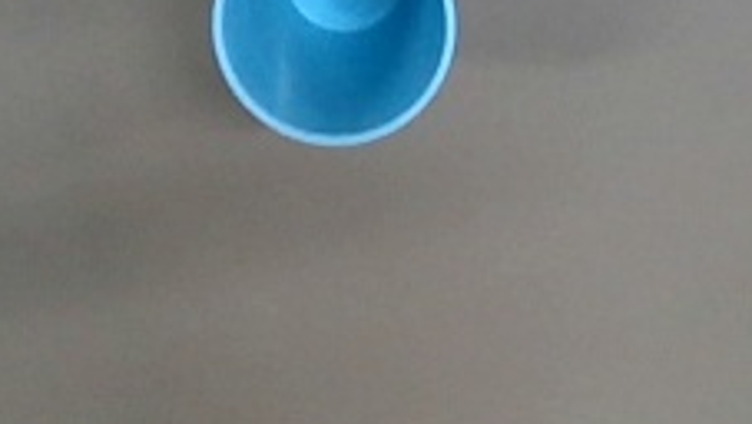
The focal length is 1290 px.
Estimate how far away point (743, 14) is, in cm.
51.4
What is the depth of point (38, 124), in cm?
52.4
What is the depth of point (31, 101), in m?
0.522
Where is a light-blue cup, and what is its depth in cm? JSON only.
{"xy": [332, 8], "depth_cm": 50.9}
